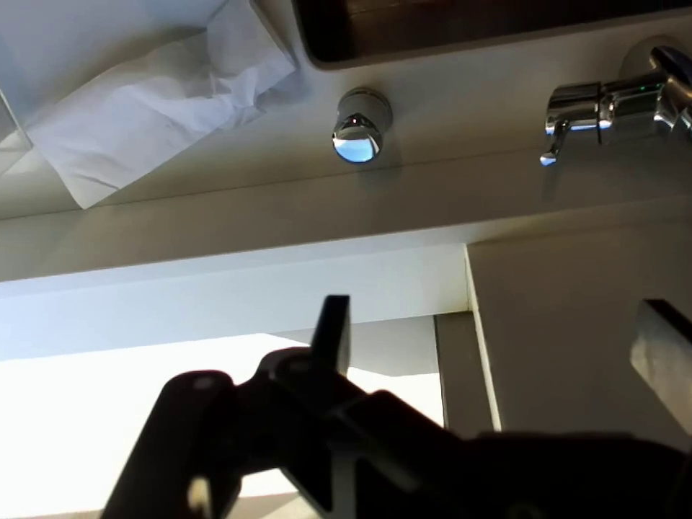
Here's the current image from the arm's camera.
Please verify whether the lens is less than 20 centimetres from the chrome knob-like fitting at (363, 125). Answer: no
